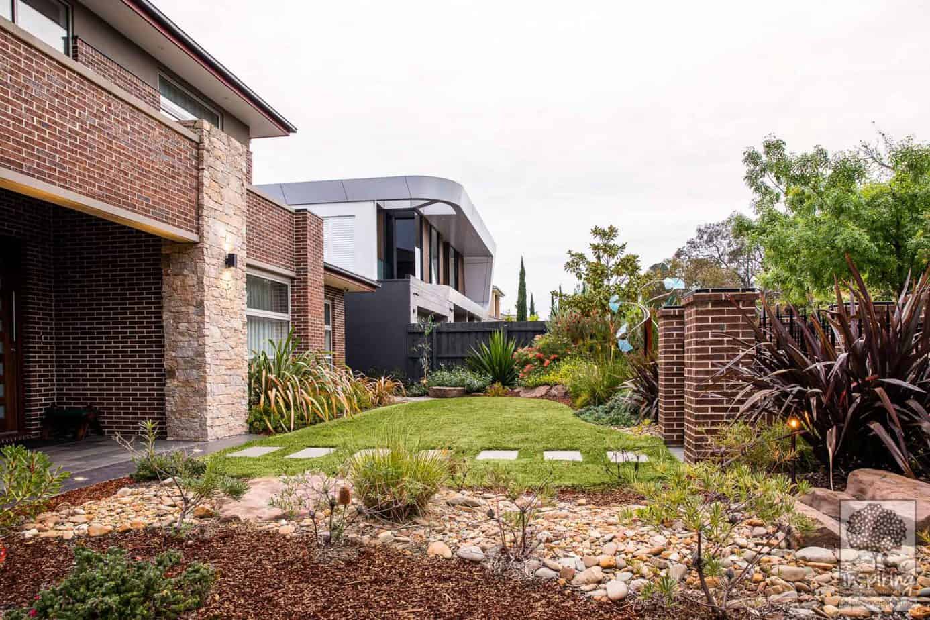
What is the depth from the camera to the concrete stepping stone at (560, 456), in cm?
537.9
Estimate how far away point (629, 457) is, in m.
5.250
